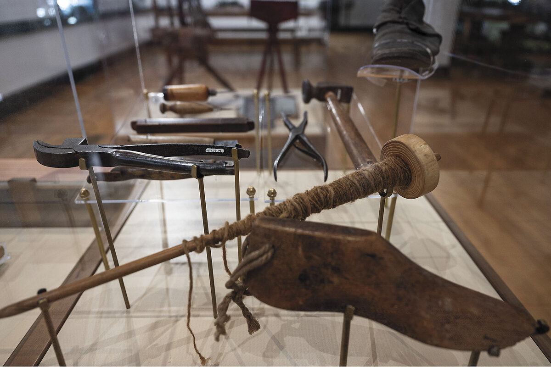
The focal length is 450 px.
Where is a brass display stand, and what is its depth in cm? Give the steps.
Position in the image: (205, 231)
Endpoints: (194, 164), (216, 317)
Apparent span = sqrt((216 - 194)**2 + (317 - 164)**2) = 155 px
Physical span ~ 16.0 cm
Distance from the camera = focal length * physical span / apparent span = 450 * 16.0 / 155 = 46.5 cm
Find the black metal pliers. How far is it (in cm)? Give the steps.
Position in the image: (137, 156)
Endpoints: (34, 151), (245, 157)
Apparent span = sqrt((245 - 34)**2 + (157 - 151)**2) = 211 px
Physical span ~ 21.3 cm
Distance from the camera = focal length * physical span / apparent span = 450 * 21.3 / 211 = 45.4 cm
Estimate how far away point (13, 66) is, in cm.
57.9
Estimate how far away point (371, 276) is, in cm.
36.3
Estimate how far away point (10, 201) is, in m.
0.560
